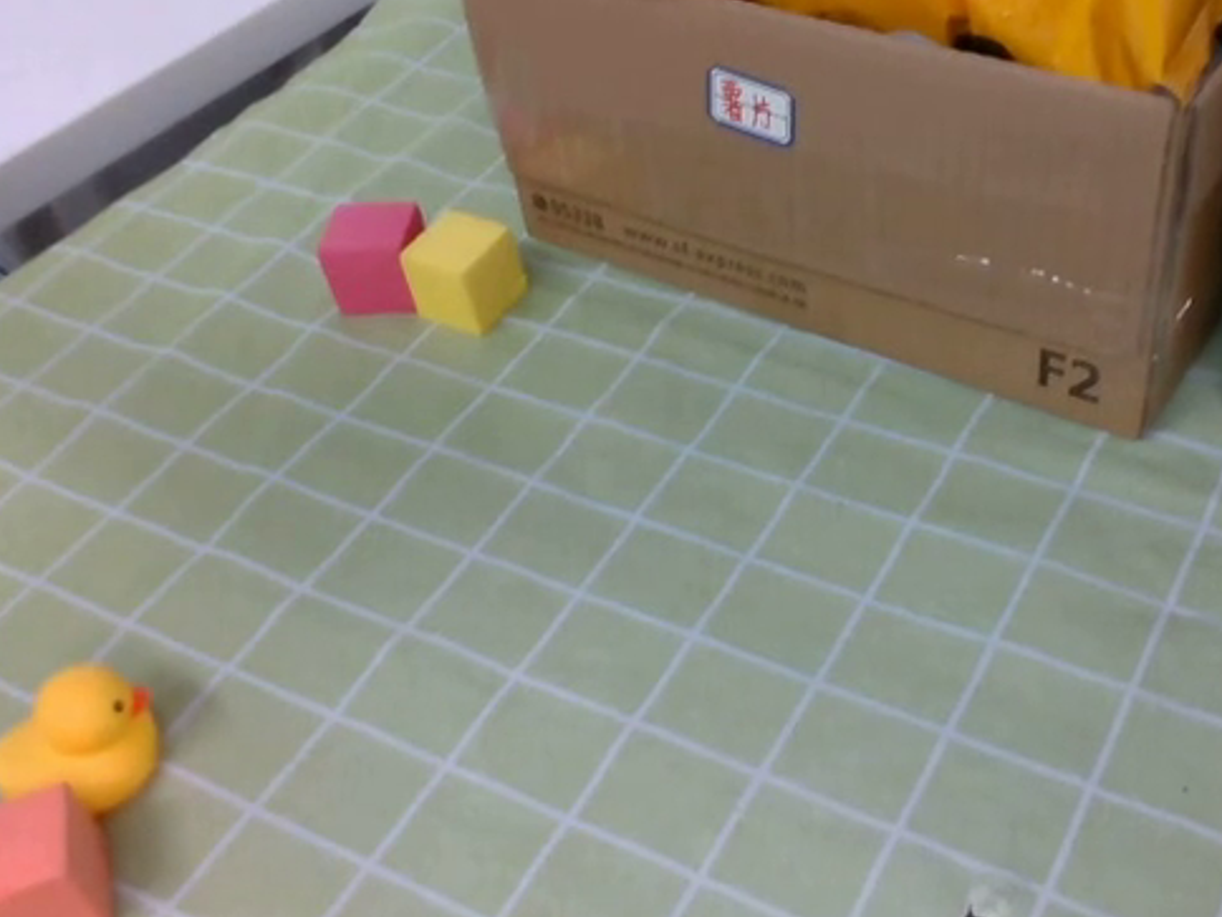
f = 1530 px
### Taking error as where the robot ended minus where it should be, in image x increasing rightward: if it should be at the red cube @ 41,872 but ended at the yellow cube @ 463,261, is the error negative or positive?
positive

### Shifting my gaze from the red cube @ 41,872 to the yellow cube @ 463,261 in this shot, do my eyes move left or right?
right

